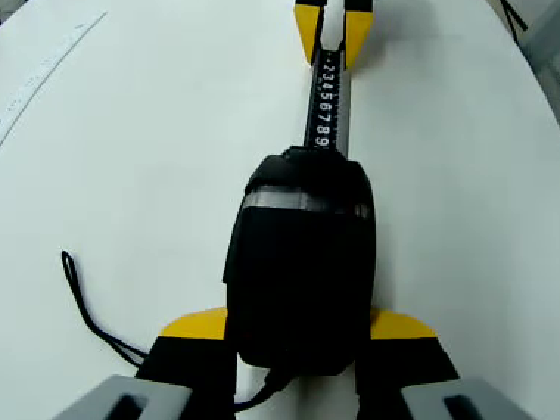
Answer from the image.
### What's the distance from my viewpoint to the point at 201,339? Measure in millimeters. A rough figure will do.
93

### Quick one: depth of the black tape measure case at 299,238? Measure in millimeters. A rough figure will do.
89

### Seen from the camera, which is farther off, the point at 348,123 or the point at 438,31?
point at 438,31

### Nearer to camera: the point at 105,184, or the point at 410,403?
point at 410,403

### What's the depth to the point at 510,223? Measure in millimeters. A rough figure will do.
161

